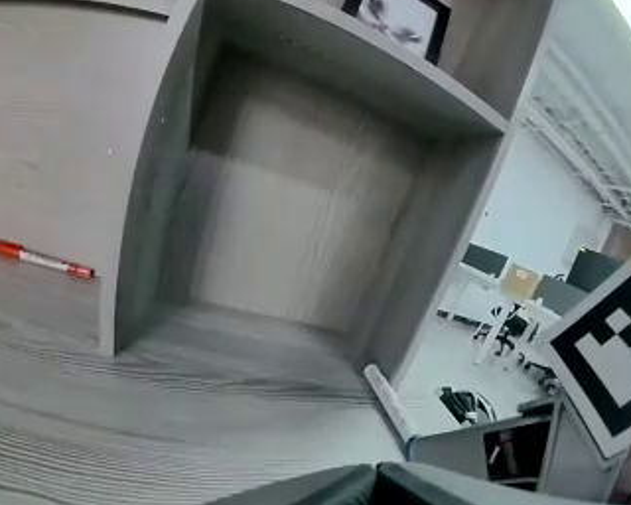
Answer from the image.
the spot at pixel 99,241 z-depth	12.0 inches
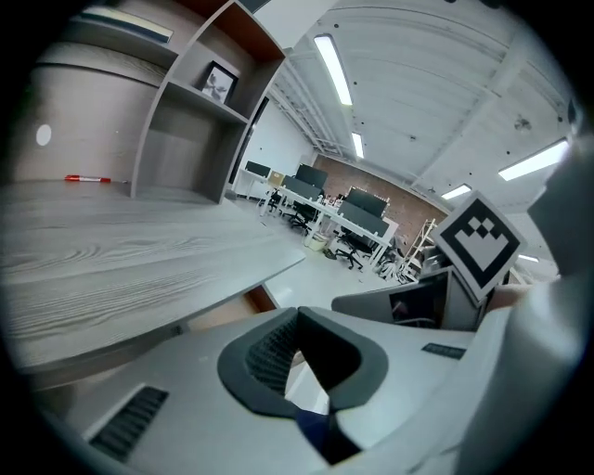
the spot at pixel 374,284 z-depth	92.8 inches
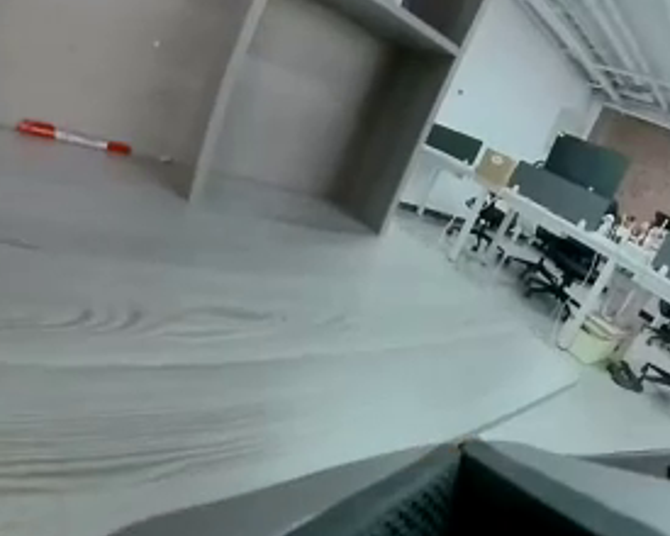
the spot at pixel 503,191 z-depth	96.5 inches
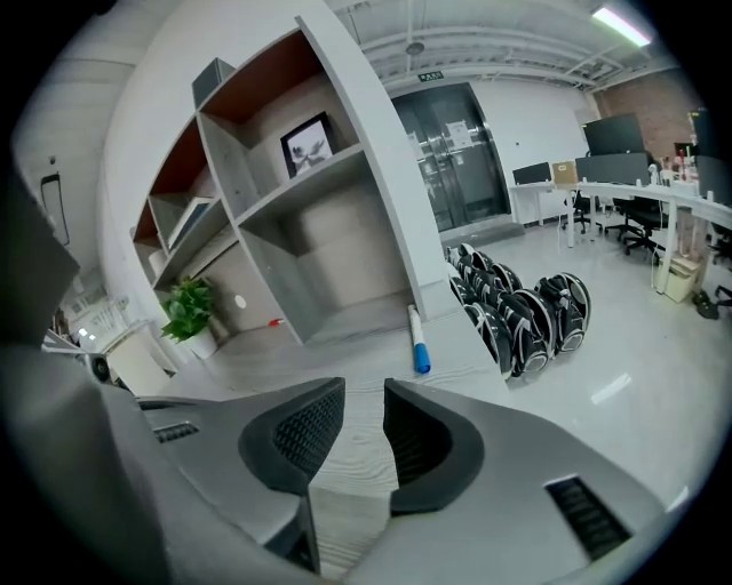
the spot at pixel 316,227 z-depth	14.6 inches
